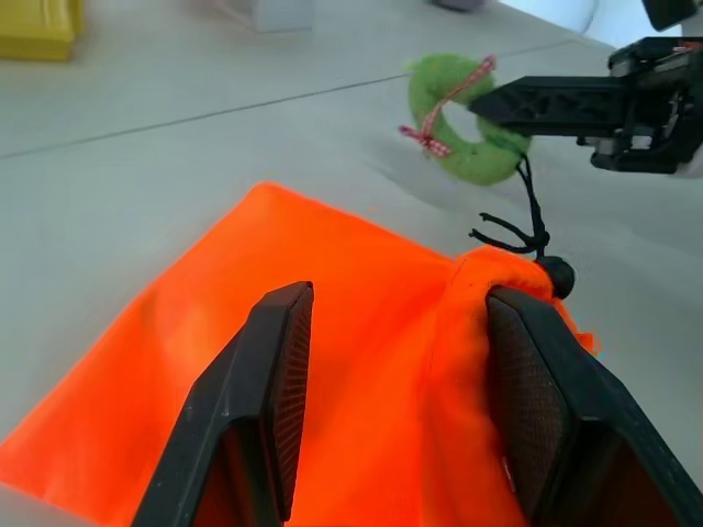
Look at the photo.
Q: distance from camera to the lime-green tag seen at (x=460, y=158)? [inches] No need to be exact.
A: Around 9 inches.
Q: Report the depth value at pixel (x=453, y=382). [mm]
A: Estimated at 84 millimetres.
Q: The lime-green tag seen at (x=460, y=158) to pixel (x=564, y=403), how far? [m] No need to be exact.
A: Approximately 0.19 metres.
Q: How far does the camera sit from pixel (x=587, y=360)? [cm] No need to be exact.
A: 7 centimetres.
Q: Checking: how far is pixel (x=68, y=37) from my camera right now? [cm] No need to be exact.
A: It's roughly 29 centimetres from the lens.
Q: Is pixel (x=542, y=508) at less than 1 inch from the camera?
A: No
